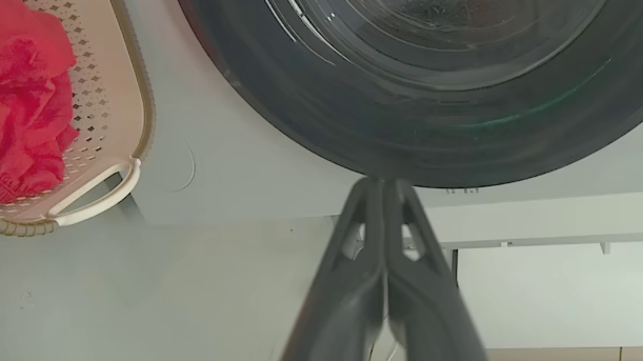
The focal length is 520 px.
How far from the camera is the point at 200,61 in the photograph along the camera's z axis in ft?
1.60

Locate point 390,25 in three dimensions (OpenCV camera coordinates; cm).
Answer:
(6.0, -13.4, 42.9)

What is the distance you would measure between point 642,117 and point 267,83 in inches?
12.10

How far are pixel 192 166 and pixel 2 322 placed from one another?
21.5 cm

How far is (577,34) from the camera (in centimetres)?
38.1

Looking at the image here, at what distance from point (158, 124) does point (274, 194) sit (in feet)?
0.46

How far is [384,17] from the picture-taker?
16.84 inches

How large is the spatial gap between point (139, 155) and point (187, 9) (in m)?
0.13

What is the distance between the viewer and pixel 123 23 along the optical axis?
45.4 cm

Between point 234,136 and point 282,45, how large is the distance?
0.15 meters

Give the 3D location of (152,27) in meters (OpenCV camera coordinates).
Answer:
(-0.157, -0.142, 0.477)

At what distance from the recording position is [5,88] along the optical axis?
39.7cm

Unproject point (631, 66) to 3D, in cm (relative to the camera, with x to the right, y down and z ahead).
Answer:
(24.3, -8.7, 36.9)

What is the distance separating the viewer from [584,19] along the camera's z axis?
0.38m

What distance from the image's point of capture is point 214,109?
52.0 cm

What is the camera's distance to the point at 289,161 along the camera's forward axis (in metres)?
0.54

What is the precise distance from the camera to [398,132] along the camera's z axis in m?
0.44
